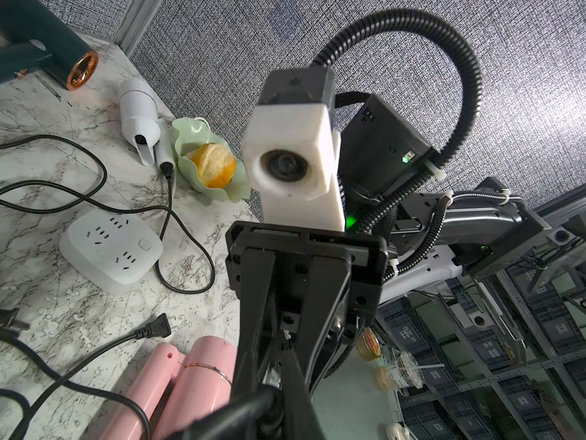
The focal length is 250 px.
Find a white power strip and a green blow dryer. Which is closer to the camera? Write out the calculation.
White power strip: at (110, 245), depth ≈ 29.6 cm
Green blow dryer: at (46, 46), depth ≈ 35.9 cm
Comparison: 29.6 < 35.9
Closer: white power strip
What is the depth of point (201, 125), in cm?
60.5
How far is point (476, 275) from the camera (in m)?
0.369
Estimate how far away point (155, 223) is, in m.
0.407
